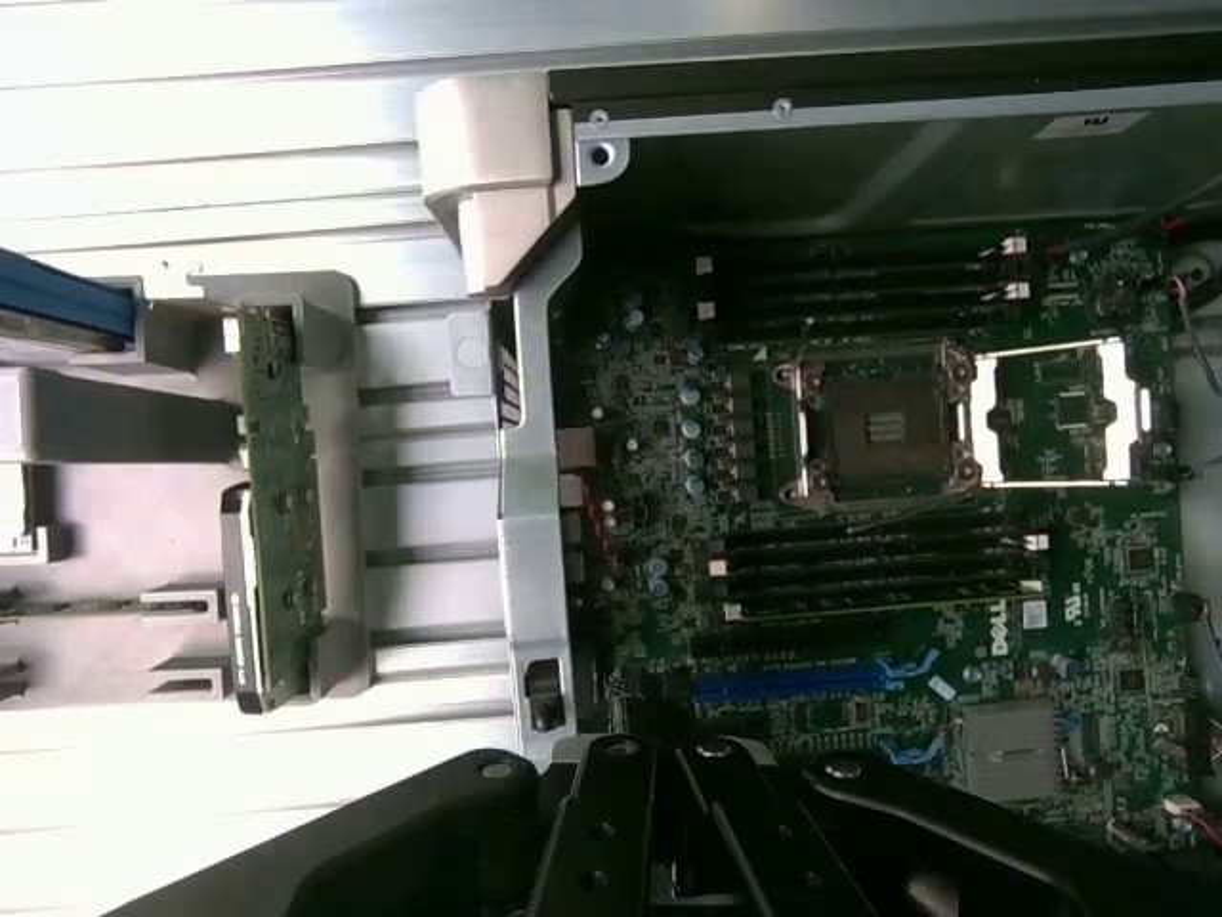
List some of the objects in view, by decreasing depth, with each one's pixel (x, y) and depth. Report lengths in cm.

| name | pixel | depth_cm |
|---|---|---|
| green computer motherboard | [911, 499] | 35.3 |
| blue plastic part | [881, 675] | 35.3 |
| open metal computer case | [850, 398] | 35.2 |
| blue plastic part | [915, 757] | 35.1 |
| green circuit board card | [275, 554] | 30.1 |
| blue plastic part | [60, 310] | 28.1 |

